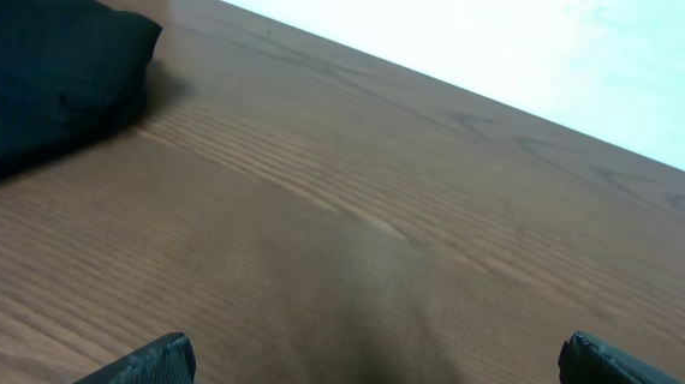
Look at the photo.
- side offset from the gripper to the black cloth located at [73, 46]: left 9.2 in
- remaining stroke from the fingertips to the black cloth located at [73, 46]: 9.9 in
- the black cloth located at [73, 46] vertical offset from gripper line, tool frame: up 2.4 in
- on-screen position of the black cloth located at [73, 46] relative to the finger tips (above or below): above
